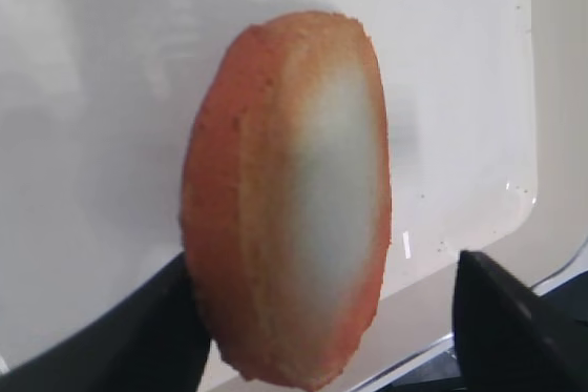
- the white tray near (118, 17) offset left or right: left: 0.057 m
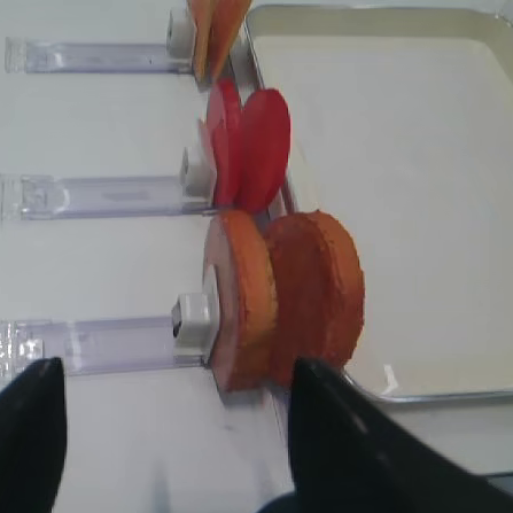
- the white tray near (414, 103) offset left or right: right: 0.206 m
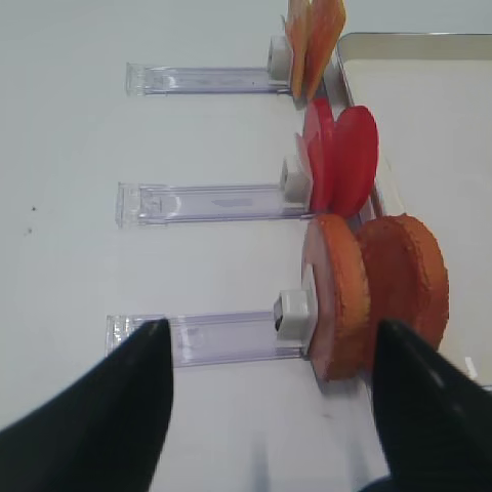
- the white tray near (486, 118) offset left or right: right: 0.210 m
